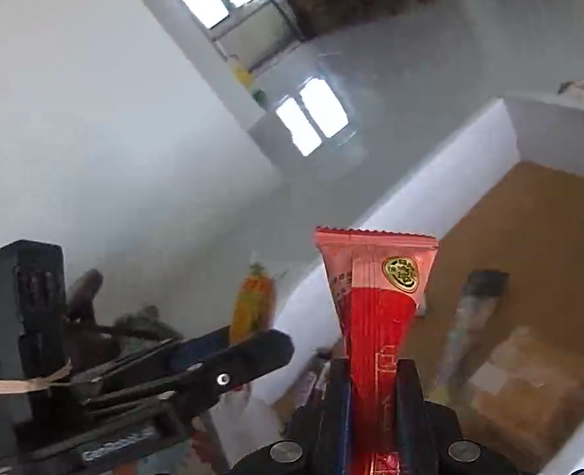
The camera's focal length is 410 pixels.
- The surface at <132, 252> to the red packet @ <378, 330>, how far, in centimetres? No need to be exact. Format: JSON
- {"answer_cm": 196}
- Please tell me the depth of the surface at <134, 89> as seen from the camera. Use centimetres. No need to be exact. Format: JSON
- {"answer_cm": 166}
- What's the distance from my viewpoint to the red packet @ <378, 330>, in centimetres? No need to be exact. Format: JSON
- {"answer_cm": 12}
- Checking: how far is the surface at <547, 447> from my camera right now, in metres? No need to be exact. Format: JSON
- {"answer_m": 0.21}
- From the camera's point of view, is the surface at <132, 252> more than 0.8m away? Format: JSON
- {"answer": true}
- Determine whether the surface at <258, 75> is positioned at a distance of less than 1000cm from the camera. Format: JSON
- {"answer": true}
